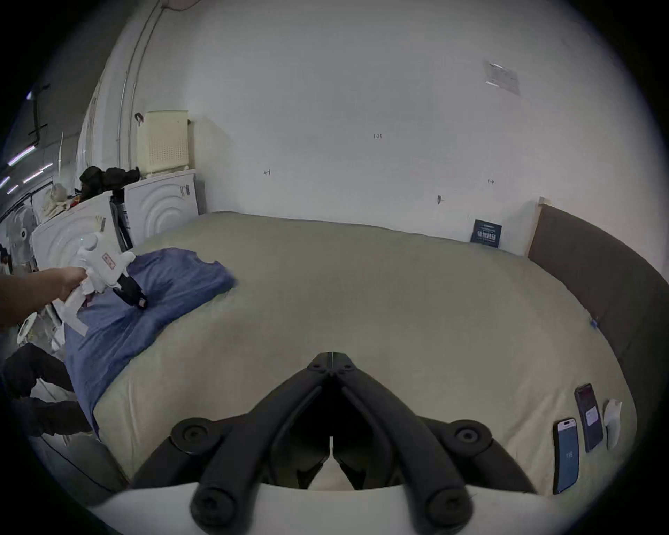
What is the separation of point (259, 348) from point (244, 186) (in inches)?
45.90

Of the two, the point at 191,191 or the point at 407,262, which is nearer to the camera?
the point at 407,262

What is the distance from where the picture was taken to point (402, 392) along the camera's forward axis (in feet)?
0.784

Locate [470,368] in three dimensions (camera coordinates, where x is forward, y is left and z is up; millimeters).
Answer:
(259, -234, -172)

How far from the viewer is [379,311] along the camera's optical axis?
1.306 ft

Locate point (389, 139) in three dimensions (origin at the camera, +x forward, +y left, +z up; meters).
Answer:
(0.808, -0.267, 0.625)

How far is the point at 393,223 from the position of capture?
0.994 m

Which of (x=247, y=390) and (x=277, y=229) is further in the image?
(x=277, y=229)

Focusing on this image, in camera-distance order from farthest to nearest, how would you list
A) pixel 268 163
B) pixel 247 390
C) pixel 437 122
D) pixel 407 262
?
pixel 268 163 > pixel 437 122 > pixel 407 262 > pixel 247 390

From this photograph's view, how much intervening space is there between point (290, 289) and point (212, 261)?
1.014ft

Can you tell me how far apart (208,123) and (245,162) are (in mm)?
510

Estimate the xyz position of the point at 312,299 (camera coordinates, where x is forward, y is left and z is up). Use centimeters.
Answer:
(42.4, 4.8, -6.9)

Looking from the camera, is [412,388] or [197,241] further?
[197,241]

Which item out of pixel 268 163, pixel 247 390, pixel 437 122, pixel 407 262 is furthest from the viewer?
pixel 268 163

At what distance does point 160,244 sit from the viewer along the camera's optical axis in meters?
0.681

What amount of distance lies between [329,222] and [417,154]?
566mm

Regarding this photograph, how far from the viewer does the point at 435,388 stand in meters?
0.238

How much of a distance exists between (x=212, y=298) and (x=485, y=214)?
1.200 metres

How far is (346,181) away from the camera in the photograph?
0.966 meters

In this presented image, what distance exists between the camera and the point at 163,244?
67.6 cm

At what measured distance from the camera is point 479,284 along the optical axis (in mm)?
492

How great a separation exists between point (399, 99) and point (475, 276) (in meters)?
0.868

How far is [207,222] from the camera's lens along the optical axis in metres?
0.965
